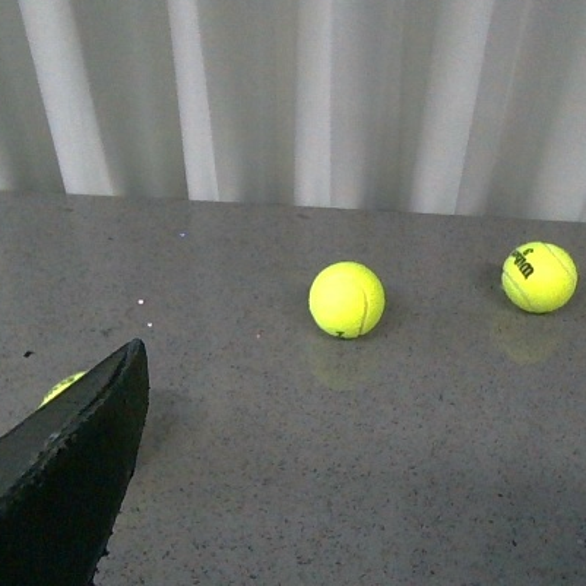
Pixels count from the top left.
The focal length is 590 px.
Operator: Give me the width of the tennis ball seen at (347, 293), please. Reply in plain English.
Robot: Something like 6.6 centimeters.
